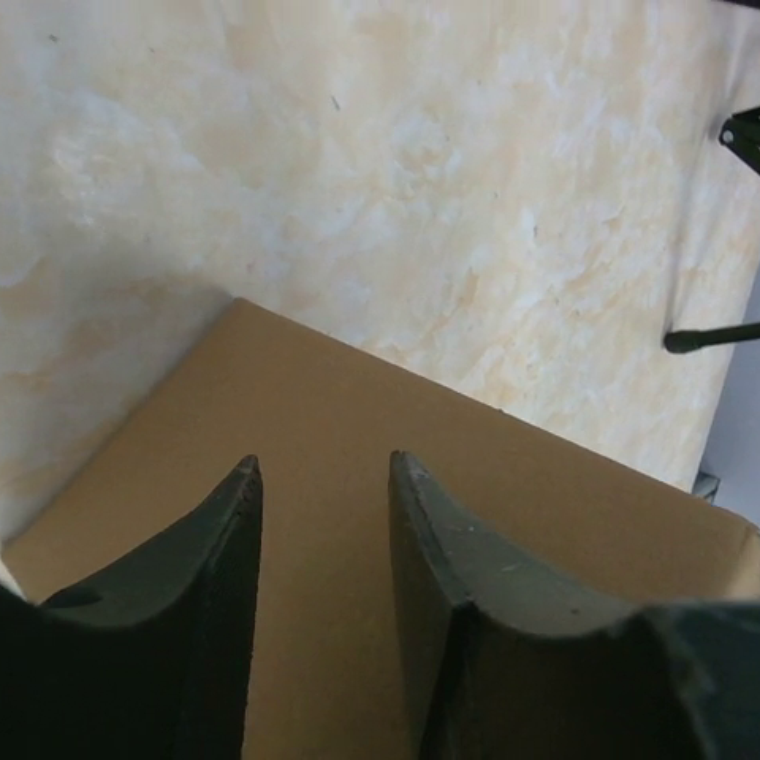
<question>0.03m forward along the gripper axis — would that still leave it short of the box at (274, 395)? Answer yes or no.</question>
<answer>Yes.</answer>
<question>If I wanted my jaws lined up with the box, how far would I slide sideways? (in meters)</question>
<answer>0.017m left.</answer>
